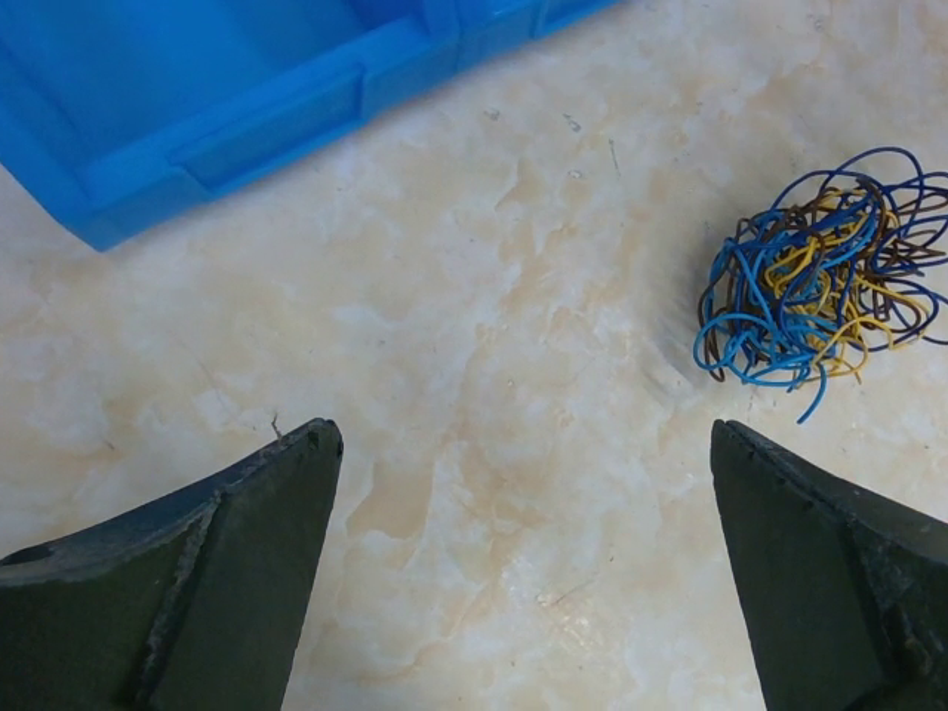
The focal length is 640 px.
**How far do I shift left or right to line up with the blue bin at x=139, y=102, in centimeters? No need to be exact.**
16 cm to the left.

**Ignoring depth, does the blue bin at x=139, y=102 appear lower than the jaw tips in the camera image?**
No.

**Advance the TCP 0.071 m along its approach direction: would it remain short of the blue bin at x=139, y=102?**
Yes.

